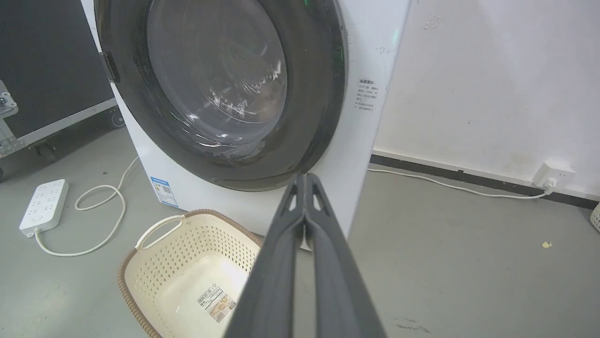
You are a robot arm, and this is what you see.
Hey, which is nearer the camera, the spot at pixel (48, 60) or the spot at pixel (378, 103)? Tell me briefly.
the spot at pixel (378, 103)
Give me the depth of the spot at pixel (215, 248). Tell me briefly.
Depth: 24.5 inches.
Looking at this photo, what's the depth of the spot at pixel (334, 122)? Tell me briefly.
Estimated at 13.2 inches.
Which has more distance from the camera: the spot at pixel (219, 298) or the spot at pixel (345, 127)? Tell me briefly.
Probably the spot at pixel (219, 298).
Estimate the distance from the camera to the spot at pixel (416, 320). Answer in a sentence.
The depth is 20.6 inches.
